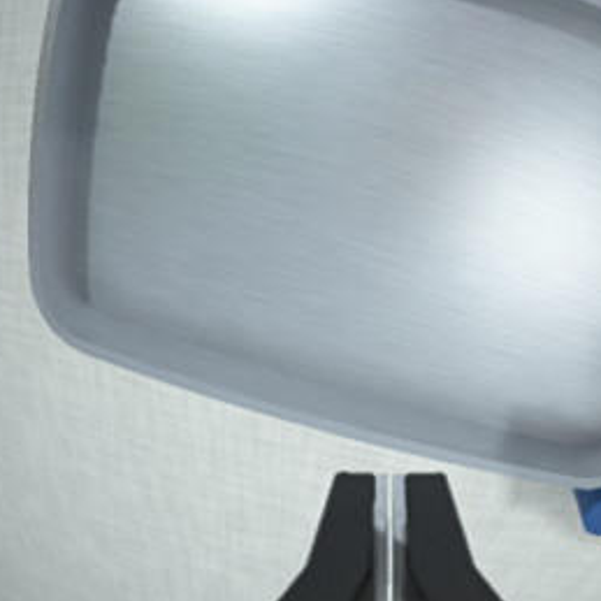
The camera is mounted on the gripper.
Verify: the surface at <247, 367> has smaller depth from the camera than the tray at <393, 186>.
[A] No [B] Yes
[A]

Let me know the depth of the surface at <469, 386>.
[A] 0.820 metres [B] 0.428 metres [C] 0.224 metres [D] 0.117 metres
[C]

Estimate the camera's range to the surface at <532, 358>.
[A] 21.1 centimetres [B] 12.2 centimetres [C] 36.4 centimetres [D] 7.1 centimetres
[A]

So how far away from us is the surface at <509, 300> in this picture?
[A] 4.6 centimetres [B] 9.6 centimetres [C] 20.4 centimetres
[C]

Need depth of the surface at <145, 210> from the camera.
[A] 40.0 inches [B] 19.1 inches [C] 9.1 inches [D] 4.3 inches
[C]

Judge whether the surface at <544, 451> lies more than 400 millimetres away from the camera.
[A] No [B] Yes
[A]

